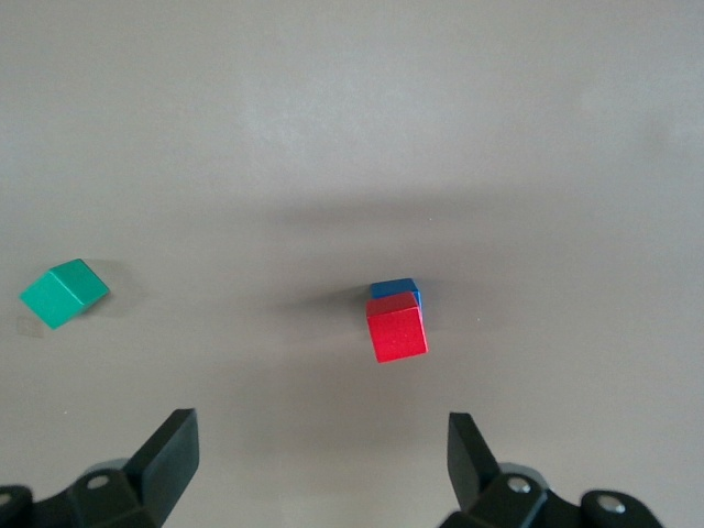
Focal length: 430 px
In this photo, of the blue block at (x=393, y=289) and the red block at (x=396, y=328), the one closer to the camera is the red block.
Pixel (x=439, y=194) sits 46.3 cm from the camera.
Straight-line distance, the red block at (x=396, y=328) to the blue block at (x=393, y=289): 7.0 cm.
In camera coordinates, pixel (x=237, y=400) has a depth of 52.2 cm.
